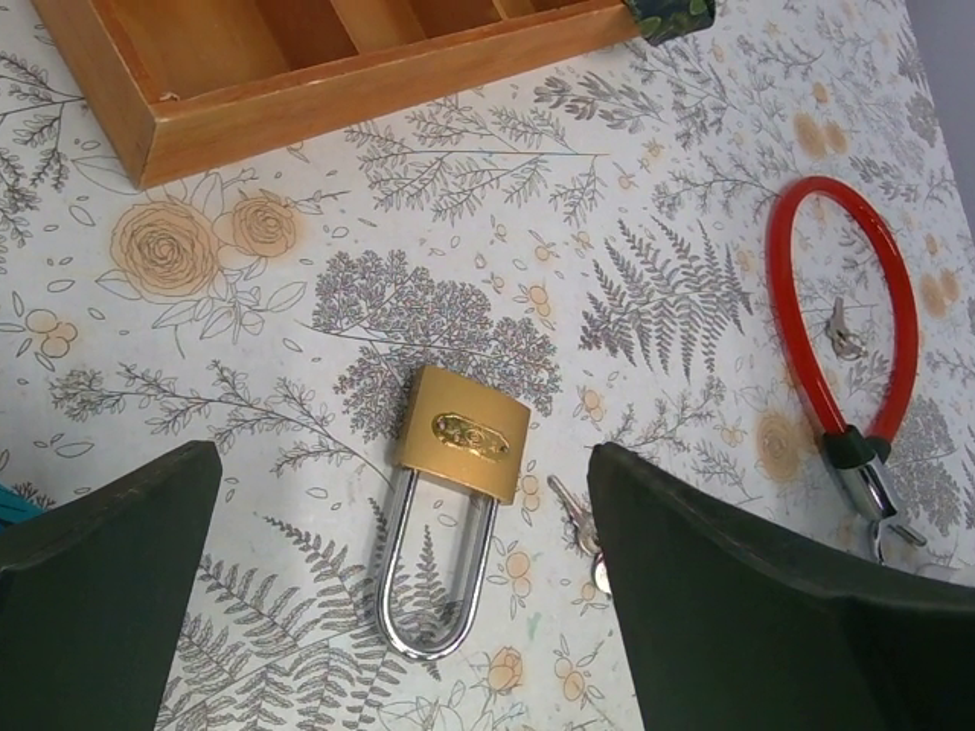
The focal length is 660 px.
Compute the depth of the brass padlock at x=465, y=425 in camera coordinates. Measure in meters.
0.275 m
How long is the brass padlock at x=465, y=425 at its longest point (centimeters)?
11.4 cm
